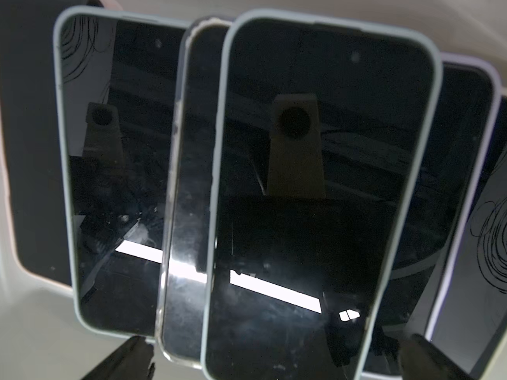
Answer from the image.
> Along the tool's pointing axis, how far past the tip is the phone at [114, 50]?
approx. 0.061 m
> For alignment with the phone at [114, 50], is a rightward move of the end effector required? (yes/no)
no
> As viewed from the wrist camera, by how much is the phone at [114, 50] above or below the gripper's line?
up: 0.091 m
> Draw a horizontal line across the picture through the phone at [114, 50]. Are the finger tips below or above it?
below
